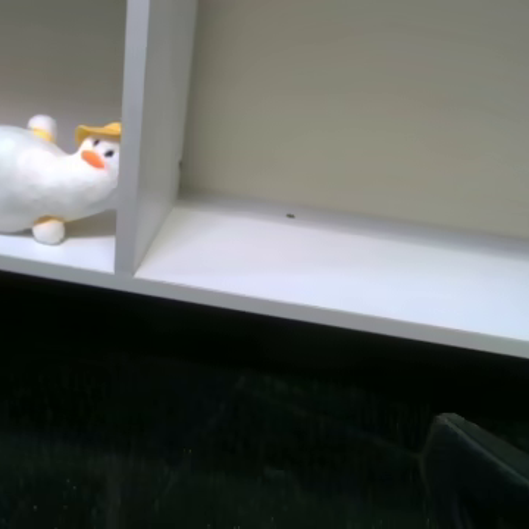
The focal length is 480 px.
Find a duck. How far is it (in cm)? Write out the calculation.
Position in the image: (33, 185)
Edges: (0, 232), (11, 127)
Span in pixels = sqrt((11 - 0)^2 + (232 - 127)^2) = 106 px
Actual span: about 7.5 cm
Depth = focal length * actual span / span in pixels = 480 * 7.5 / 106 = 34.0 cm
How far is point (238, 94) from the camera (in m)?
0.423
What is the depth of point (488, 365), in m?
0.415
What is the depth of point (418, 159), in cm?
42.6
